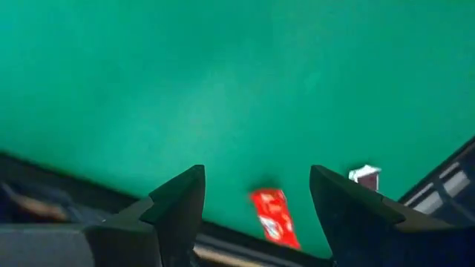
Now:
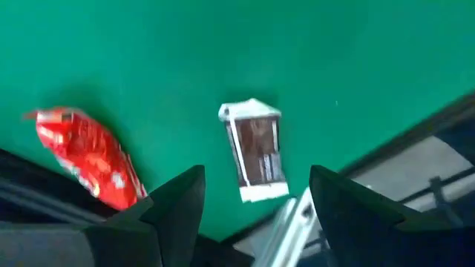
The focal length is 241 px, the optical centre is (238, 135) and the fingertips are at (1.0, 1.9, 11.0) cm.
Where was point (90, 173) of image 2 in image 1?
[278, 224]
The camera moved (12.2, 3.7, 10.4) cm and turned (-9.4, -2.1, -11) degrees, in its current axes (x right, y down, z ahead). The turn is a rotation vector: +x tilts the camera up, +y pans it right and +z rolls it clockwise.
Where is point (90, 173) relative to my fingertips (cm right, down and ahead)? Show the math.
Match in image 1: (278, 224)
Lens distortion: small
With the camera's turn undone = (278, 224) rotated by (9.4, 2.1, 11) degrees = (272, 188)
Shift in x = 272 - 90 = 182 px
Pixels from centre = 272 - 238 = 34 px
Depth = (focal length * move right - pixels from centre * move ahead) / shift = (241 * 12.2 - 34 * 10.4) / 182 = (2940.2 - 353.6) / 182 = 2586.6 / 182 = 14.2 cm
Right of the camera ~ -8.9 cm
Down from the camera ~ 2.3 cm
From the fingertips = (right, down, depth) - fingertips = (-8.9, 2.3, 14.2) - (1.0, 1.9, 11.0) = (-9.9, 0.4, 3.2) cm
Between the fingers? no
